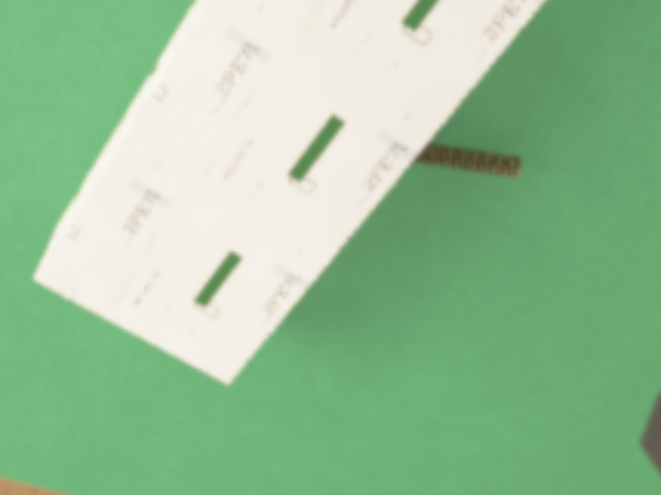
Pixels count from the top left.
Question: What's the 3D distance the box seen at x=299, y=84 to the bolt seen at x=468, y=161?
[A] 0.18 m
[B] 0.12 m
[C] 0.06 m
[D] 0.08 m
Answer: [B]

Question: Quick sanity check: the bolt seen at x=468, y=161 more than 0.2 m out from the camera?
[A] Yes
[B] No
Answer: [A]

Question: Distance, point x=490, y=475 to point x=241, y=425?
[A] 0.18 m
[B] 0.09 m
Answer: [A]

